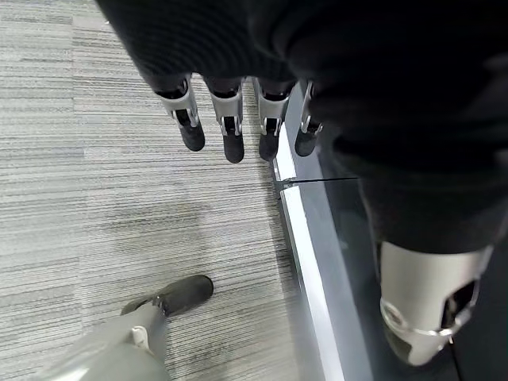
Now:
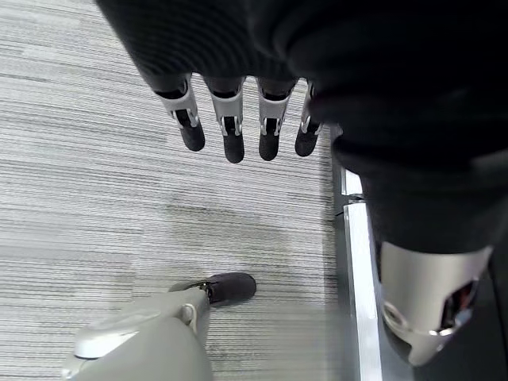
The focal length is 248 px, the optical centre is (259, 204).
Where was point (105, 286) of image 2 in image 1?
[50, 324]
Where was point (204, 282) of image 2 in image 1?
[157, 295]
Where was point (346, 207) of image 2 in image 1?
[282, 192]
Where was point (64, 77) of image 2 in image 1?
out of view
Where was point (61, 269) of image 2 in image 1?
out of view
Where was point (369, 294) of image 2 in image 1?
[314, 268]
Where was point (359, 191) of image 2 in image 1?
[292, 176]
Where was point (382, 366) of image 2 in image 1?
[334, 329]
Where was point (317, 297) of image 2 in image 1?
[273, 279]
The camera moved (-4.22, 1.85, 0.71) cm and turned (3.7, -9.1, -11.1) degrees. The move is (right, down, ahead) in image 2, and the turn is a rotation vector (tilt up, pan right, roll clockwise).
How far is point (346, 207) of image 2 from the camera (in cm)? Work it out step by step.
In image 1: (282, 192)
Lens distortion: small
With the camera's turn undone = (282, 192) rotated by (-3.7, 9.1, 11.1) degrees = (323, 217)
Disparity in x = 323 - 346 = -23 px
Pixels from centre = 323 - 259 = 64 px
Depth = (focal length × move right - pixels from centre × move ahead) / disparity = (248 × (-4.22) - 64 × 0.71) / (-23) = (-1046.56 - 45.44) / (-23) = -1092 / (-23) = 47.5 cm
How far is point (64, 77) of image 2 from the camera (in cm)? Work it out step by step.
In image 1: out of view, so can't triangulate
Depth by eye ≈ 55.8 cm
